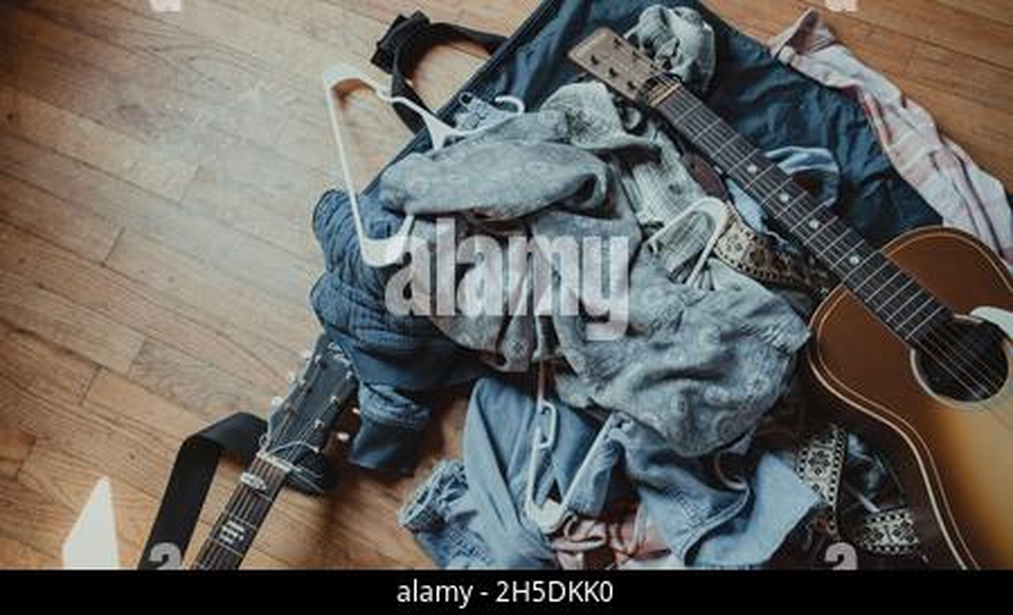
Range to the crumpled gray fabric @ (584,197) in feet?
5.7 feet
